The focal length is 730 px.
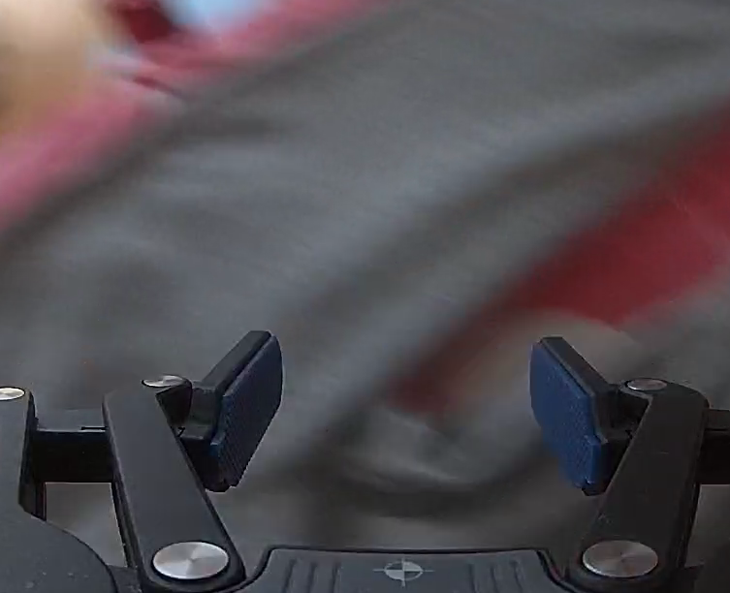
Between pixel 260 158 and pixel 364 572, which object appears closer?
pixel 364 572

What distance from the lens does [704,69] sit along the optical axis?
33.5 cm

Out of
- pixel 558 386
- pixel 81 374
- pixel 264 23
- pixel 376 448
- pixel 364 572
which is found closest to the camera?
pixel 364 572

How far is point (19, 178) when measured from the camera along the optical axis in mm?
445

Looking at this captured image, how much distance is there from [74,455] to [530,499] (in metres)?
0.207

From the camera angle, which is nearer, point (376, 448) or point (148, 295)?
point (376, 448)

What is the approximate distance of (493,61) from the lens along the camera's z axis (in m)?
0.374

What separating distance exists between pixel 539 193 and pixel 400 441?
0.420ft

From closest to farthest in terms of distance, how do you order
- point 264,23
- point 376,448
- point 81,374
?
point 376,448
point 81,374
point 264,23

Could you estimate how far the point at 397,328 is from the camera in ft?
1.022

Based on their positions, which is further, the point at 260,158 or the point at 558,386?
the point at 260,158

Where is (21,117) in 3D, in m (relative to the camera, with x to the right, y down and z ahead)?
(-0.712, -0.343, 1.348)

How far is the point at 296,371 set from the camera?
0.317 m

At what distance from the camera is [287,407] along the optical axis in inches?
12.21

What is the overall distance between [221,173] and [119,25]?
42.4cm

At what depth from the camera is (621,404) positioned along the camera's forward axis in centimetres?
10.3

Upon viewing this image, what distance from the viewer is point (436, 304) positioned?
0.312 metres

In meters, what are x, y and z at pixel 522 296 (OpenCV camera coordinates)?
(0.068, 0.001, 0.314)

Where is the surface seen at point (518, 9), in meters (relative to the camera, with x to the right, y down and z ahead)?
(0.088, -0.163, 0.387)

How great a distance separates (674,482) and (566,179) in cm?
26.5

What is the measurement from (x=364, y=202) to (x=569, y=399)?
246mm

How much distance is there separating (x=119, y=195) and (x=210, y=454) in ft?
1.085

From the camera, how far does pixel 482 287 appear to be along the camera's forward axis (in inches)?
12.20
